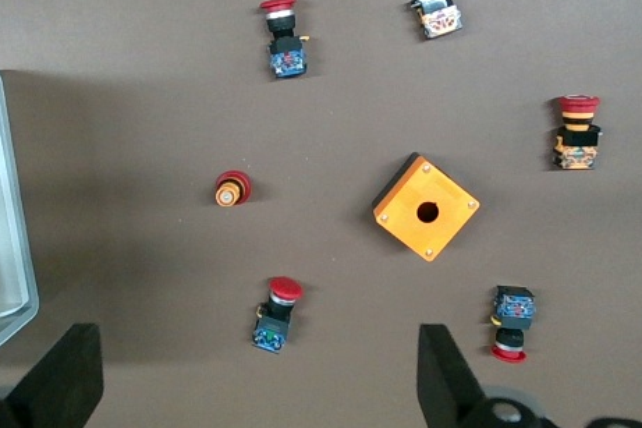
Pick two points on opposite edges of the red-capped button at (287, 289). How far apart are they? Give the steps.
Physical span: about 3.8 cm
Opposite edges: (269, 283), (302, 294)
Span in pixels = sqrt((302 - 269)^2 + (294 - 283)^2) = 35 px
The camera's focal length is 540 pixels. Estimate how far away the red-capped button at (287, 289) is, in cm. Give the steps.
Depth = focal length * physical span / span in pixels = 540 * 3.8 / 35 = 58.6 cm
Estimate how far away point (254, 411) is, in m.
0.640
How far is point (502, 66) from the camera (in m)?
0.561
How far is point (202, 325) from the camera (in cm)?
62.3
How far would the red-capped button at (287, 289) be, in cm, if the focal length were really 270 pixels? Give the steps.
Depth = focal length * physical span / span in pixels = 270 * 3.8 / 35 = 29.3 cm
